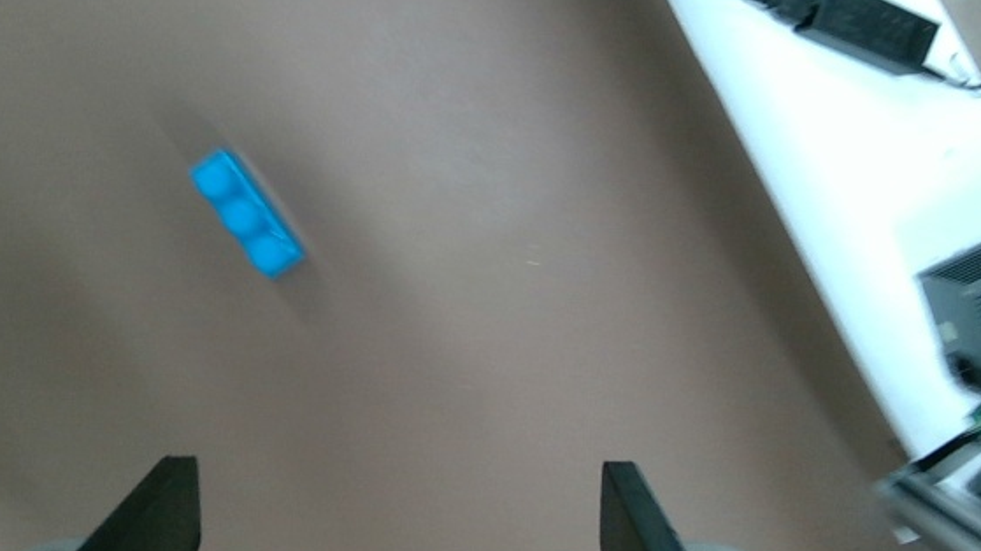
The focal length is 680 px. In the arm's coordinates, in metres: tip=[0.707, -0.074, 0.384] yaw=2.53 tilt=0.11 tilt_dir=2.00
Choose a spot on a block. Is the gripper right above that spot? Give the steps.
Block: at (220, 178)
Going straight down, the gripper lands at: (388, 225)
Gap right in the image ≈ -0.120 m
Gap up in the image ≈ 0.046 m
Image right, in the arm's axes = (cos(yaw), sin(yaw)) = (cos(2.53), sin(2.53)) = (-0.819, 0.574)
Image up, in the arm's axes = (-sin(yaw), cos(yaw)) = (-0.574, -0.819)
Move = gap right × image right + gap up × image up = -0.120 × (-0.819, 0.574) + 0.046 × (-0.574, -0.819) = (0.072, -0.107) m
Goal = tip + move = (0.707, -0.074) + (0.072, -0.107) = (0.779, -0.181) m
Length of the move = √(0.072² + (-0.107)²) = 0.129 m
Lined up (within 0.02 m)? 0.129 ≥ 0.02, so no
